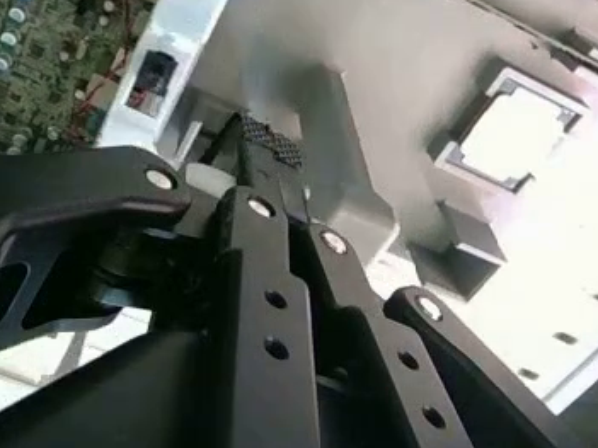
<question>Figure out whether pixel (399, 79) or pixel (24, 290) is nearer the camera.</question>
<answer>pixel (24, 290)</answer>
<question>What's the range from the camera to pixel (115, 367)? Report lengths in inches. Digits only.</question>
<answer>3.2</answer>
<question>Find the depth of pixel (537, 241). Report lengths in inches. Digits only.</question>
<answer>17.6</answer>
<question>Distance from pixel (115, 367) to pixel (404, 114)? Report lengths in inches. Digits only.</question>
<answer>12.7</answer>
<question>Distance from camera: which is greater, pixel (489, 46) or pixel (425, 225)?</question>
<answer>pixel (425, 225)</answer>
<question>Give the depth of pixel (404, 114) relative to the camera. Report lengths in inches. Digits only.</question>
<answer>15.1</answer>
